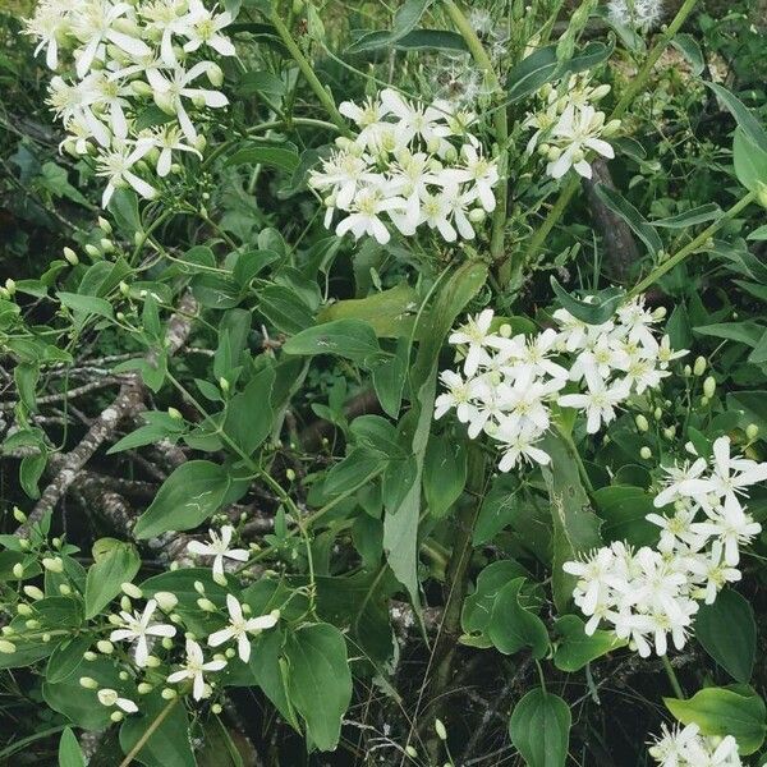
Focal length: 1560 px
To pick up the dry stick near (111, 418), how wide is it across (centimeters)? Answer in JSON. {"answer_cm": 0.8}
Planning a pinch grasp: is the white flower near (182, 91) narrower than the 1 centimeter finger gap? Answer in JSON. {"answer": false}
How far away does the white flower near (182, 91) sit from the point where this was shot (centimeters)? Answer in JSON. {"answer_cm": 55.3}
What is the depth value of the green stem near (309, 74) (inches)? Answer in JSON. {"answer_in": 22.0}
